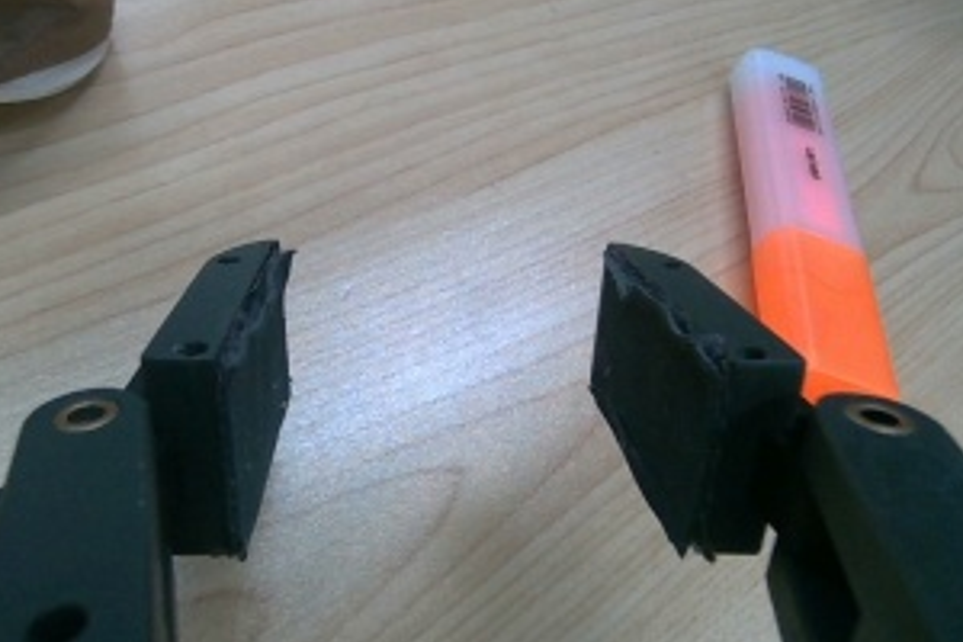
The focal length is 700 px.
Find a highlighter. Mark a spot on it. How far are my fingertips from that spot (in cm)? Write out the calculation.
Where the fingertips would meet: at (428, 278), depth ≈ 10.8 cm
Highlighter: at (810, 268), depth ≈ 15.2 cm
Forward = object depth − fingertip depth = 15.2 − 10.8 = 4.4 cm
Right of the fingertips ≈ 8.6 cm
Down from the fingertips ≈ -0.4 cm
Straight-line distance = √(forward² + right² + down²) = √(4.4² + 8.6² + (-0.4)²) = 9.7 cm
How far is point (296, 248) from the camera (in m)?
0.143
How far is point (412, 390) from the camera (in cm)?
13.1
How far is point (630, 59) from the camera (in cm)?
21.1
